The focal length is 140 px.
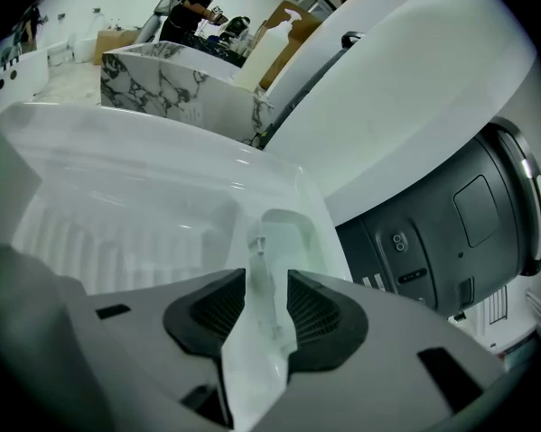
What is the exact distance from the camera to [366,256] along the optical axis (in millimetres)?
379

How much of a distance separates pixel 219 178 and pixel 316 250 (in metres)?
0.129

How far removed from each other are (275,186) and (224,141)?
0.265ft

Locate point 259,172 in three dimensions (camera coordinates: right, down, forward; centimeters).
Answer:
(-1.3, -5.1, 15.5)

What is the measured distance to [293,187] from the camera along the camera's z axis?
17.8 cm

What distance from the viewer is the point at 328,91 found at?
173 mm

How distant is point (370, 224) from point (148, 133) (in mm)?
517

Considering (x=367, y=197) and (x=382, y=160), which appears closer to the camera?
(x=382, y=160)

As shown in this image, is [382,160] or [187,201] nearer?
[187,201]

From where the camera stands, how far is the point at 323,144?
0.186 metres

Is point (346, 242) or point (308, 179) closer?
point (308, 179)

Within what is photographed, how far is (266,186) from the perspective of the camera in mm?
155

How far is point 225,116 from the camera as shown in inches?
11.94

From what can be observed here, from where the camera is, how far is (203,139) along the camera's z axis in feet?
0.402

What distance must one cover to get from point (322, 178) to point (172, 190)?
7.36 inches

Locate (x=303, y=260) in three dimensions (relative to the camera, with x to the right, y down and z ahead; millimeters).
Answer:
(35, 47, 139)

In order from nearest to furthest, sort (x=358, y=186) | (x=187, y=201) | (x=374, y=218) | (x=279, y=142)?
(x=187, y=201), (x=358, y=186), (x=279, y=142), (x=374, y=218)

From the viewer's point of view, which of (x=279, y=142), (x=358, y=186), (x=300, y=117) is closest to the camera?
(x=358, y=186)

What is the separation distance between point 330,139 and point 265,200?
0.140 meters

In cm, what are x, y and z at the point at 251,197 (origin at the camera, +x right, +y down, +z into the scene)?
(-2.0, -1.9, 13.8)

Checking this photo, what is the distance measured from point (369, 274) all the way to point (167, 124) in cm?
58.0

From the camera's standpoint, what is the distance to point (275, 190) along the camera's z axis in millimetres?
158

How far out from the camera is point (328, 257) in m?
0.146
